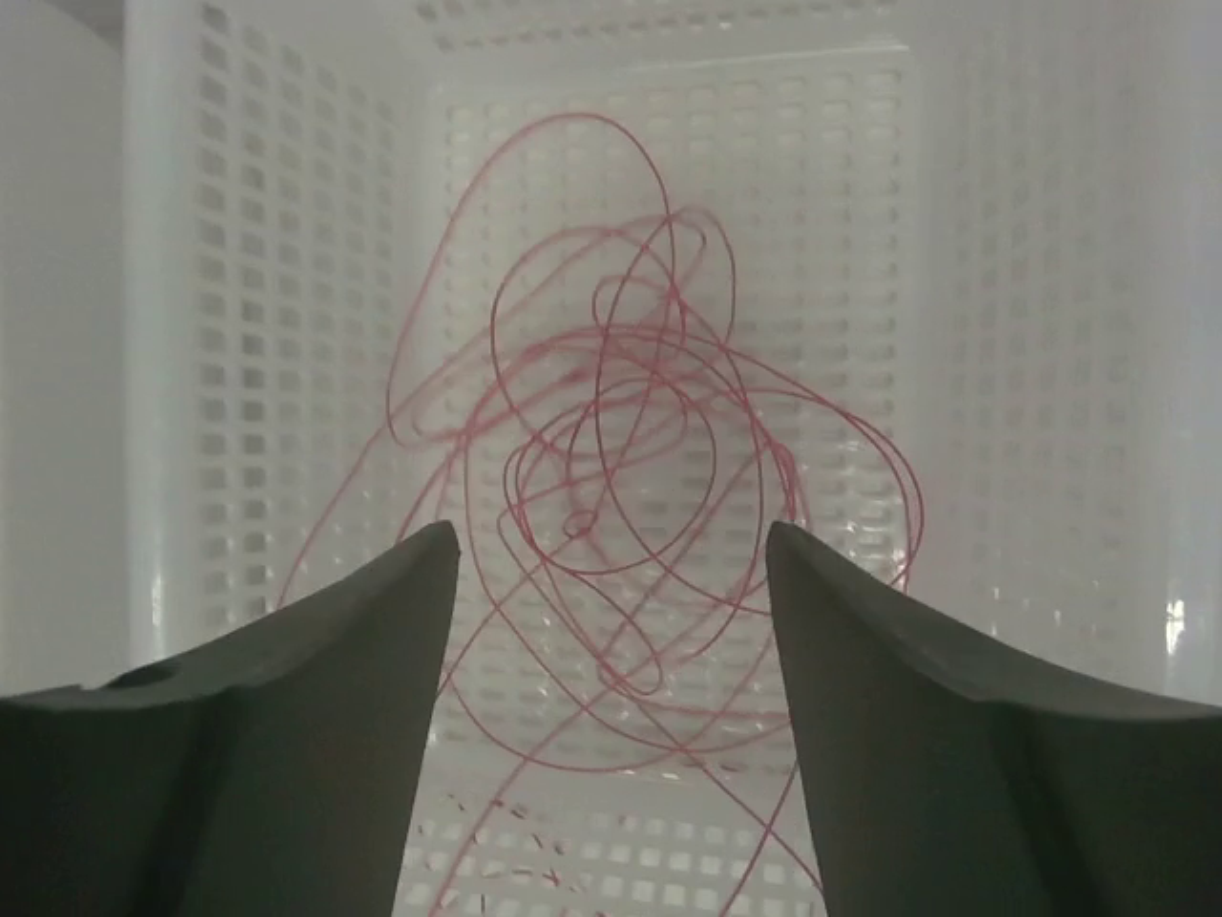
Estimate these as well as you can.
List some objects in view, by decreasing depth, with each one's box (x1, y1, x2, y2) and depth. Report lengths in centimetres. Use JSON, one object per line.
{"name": "red thread", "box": [281, 113, 924, 913], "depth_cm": 28.4}
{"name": "white plastic basket", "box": [124, 0, 1222, 917], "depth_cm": 22.2}

